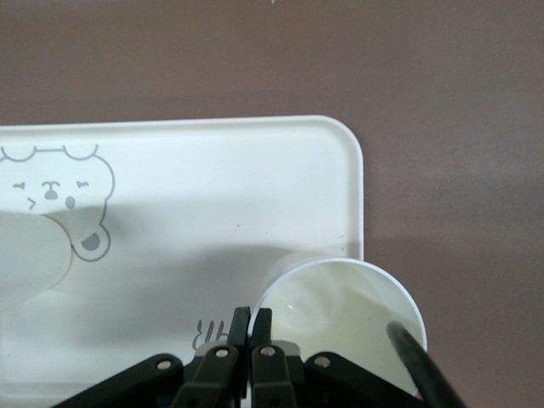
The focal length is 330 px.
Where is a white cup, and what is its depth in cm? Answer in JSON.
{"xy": [335, 305], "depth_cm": 20.7}
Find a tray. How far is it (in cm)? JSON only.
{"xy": [178, 212], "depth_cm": 24.6}
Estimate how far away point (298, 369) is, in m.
0.113
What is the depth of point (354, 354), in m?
0.177
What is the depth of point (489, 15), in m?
0.230
